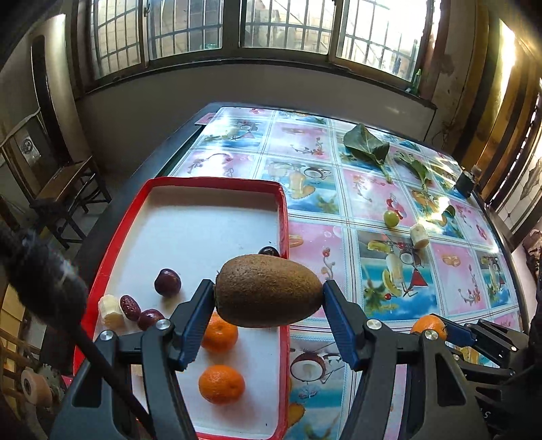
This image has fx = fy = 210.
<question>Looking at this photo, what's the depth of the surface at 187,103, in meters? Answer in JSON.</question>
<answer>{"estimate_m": 1.089}</answer>
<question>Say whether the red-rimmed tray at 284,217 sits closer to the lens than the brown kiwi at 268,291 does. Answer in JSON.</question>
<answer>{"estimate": false}</answer>
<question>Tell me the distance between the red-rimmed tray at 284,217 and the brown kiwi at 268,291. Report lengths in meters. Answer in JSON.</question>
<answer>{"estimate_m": 0.147}</answer>
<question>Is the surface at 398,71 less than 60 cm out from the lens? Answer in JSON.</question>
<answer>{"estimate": false}</answer>
